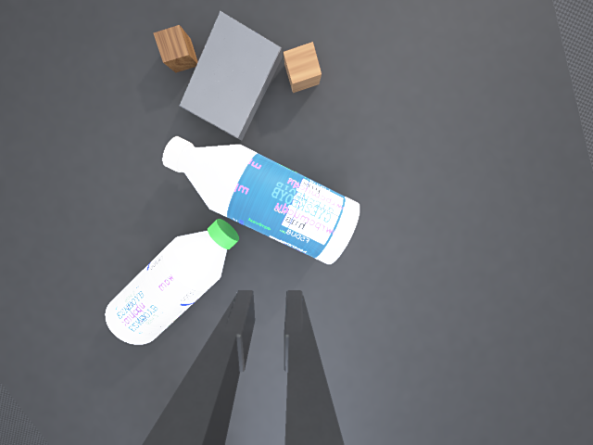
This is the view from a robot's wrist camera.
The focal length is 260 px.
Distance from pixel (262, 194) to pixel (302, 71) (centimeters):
12.0
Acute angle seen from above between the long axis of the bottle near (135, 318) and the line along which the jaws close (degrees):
43
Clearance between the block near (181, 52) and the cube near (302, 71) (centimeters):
8.6
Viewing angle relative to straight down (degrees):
11
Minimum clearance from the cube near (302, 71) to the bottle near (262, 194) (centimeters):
7.1
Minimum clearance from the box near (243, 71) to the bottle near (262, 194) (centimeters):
0.9
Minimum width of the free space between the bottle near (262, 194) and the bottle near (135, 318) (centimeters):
0.8
